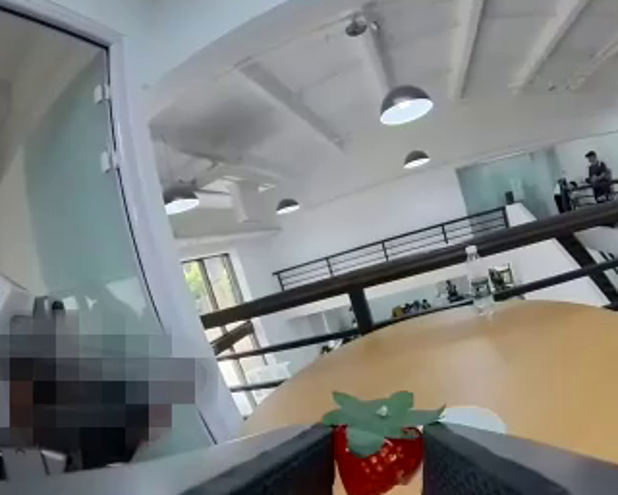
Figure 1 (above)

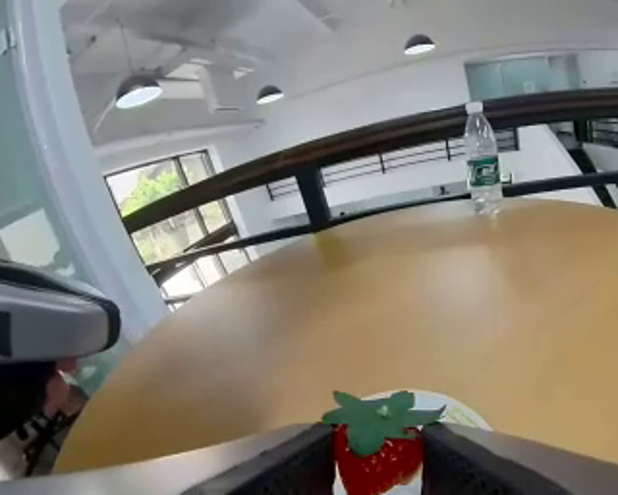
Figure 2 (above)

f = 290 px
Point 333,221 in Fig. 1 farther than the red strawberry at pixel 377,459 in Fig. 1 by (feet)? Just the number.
23.3
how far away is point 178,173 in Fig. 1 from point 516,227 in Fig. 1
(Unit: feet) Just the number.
18.1
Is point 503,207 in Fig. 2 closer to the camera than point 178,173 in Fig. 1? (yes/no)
yes
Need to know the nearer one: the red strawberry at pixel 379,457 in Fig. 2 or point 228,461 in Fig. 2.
point 228,461 in Fig. 2
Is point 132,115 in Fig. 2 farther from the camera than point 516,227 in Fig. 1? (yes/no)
yes
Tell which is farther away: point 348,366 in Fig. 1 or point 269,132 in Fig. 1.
point 269,132 in Fig. 1
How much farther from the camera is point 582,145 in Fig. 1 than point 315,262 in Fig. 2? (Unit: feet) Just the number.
13.5
